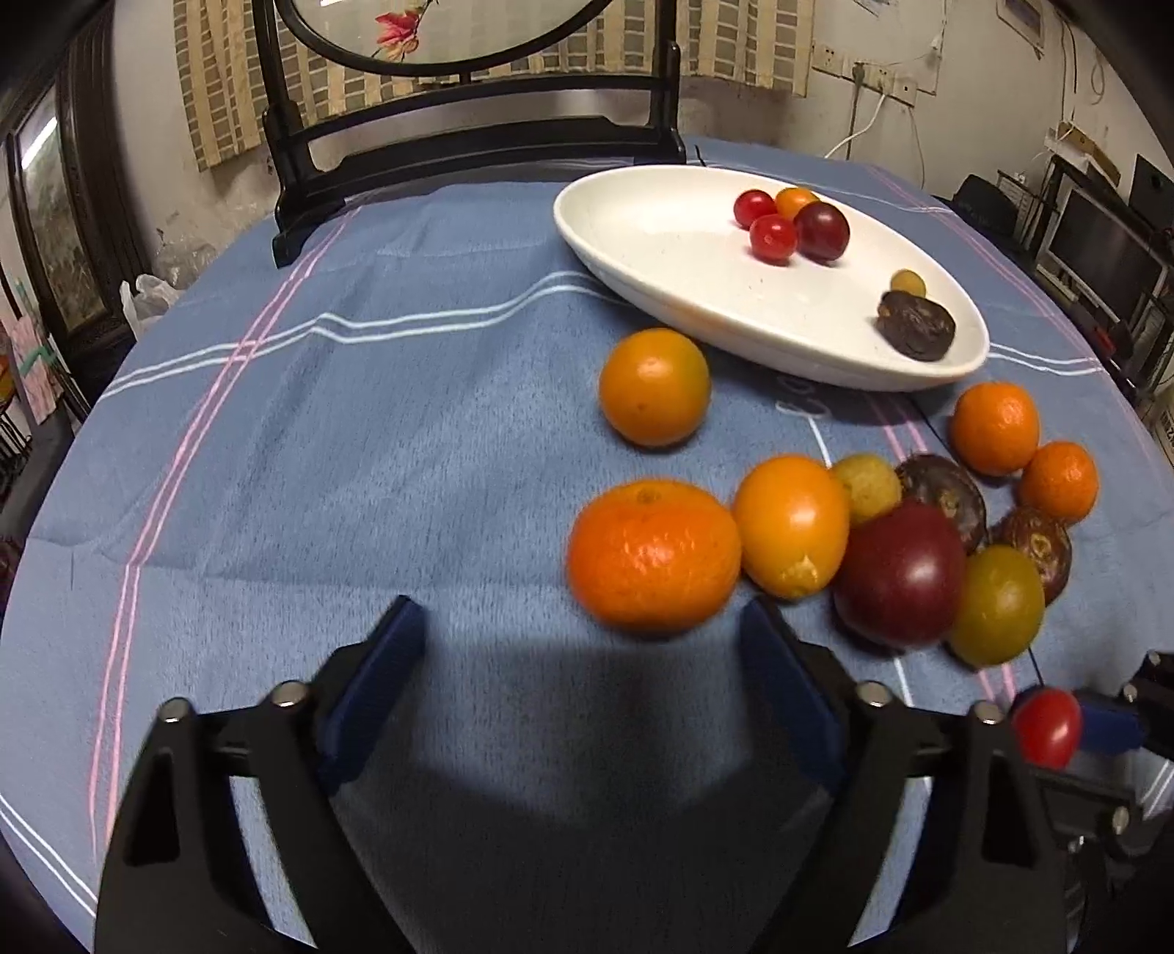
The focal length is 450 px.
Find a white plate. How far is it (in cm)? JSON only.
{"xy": [658, 233], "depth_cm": 24.2}
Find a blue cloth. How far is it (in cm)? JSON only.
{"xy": [564, 787], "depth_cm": 8.9}
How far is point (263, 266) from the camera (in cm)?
27.7
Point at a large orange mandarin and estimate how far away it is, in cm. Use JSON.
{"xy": [654, 551], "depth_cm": 9.4}
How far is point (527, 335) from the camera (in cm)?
18.0
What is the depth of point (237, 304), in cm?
23.8
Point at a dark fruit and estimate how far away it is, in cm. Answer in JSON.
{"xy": [902, 571], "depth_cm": 8.6}
